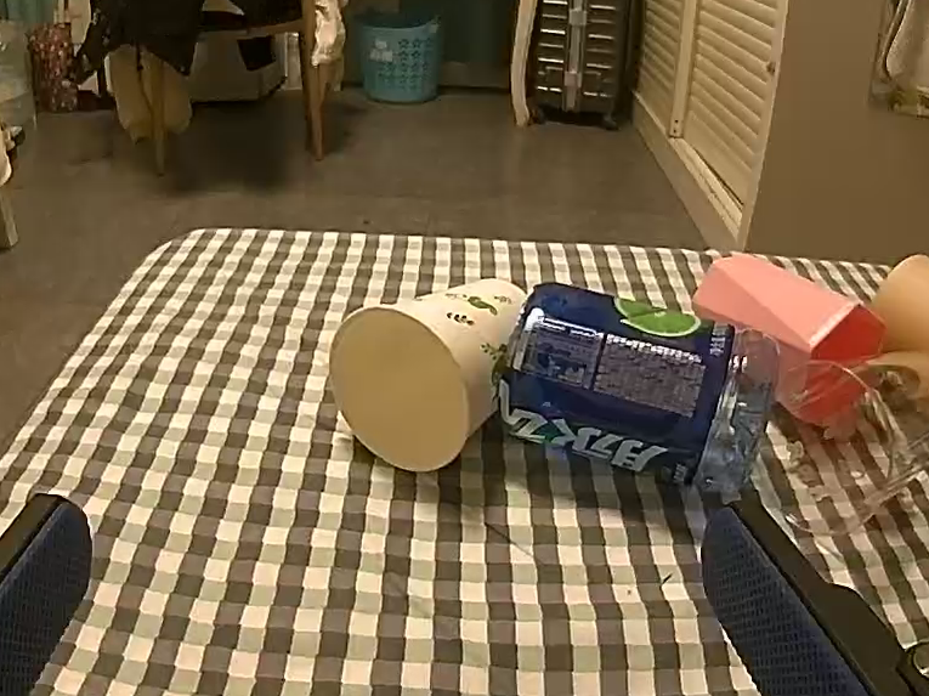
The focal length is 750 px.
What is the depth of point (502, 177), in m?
2.03
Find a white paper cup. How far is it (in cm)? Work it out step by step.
Location: (411, 367)
Edge pixels: (387, 461), (436, 292)
Apparent span = sqrt((436 - 387)^2 + (461 - 292)^2) = 176 px
Real span ≈ 7.4 cm
Distance = focal length * real span / apparent span = 750 * 7.4 / 176 = 31.5 cm
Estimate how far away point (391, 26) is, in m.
2.54
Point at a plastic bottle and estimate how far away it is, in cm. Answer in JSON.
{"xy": [627, 383], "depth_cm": 27.7}
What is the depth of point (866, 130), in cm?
119.9
